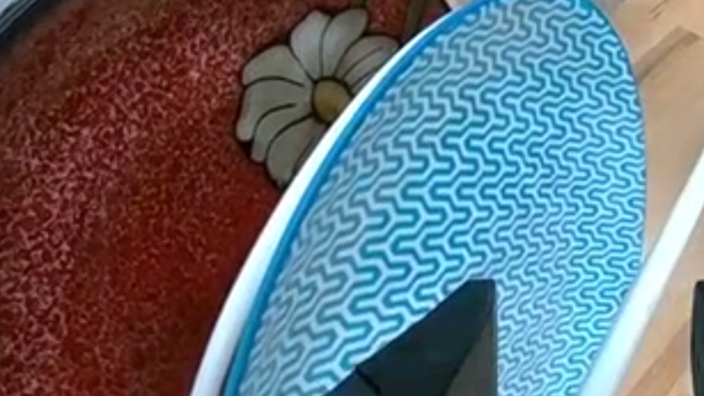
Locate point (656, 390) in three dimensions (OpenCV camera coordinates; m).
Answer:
(0.137, 0.087, 0.315)

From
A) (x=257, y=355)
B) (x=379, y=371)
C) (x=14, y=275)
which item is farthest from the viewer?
(x=14, y=275)

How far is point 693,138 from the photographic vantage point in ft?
1.357

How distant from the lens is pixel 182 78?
0.661 feet

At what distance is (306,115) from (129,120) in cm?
5.6

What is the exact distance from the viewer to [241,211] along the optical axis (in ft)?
0.740

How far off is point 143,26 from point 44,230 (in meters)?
0.052

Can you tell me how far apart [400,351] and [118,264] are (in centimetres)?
13.5

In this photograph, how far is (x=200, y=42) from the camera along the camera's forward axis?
0.202 metres

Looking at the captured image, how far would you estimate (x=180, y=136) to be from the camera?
0.205 m

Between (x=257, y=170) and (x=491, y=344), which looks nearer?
(x=491, y=344)

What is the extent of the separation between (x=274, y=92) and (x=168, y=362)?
0.082 meters

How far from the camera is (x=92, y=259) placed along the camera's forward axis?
0.648 feet

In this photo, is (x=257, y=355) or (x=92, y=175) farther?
(x=92, y=175)

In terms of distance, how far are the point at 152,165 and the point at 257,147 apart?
0.033 metres

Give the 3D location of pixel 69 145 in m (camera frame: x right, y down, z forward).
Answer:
(-0.062, -0.012, 0.185)

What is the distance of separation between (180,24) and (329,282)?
0.273 ft

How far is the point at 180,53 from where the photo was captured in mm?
199

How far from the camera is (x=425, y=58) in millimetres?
150

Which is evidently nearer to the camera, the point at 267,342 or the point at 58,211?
the point at 267,342

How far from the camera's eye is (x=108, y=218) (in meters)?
0.198

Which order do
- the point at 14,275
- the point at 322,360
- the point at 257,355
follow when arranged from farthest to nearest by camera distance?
the point at 14,275 > the point at 322,360 > the point at 257,355

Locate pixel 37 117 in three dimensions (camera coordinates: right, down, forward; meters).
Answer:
(-0.065, -0.017, 0.175)
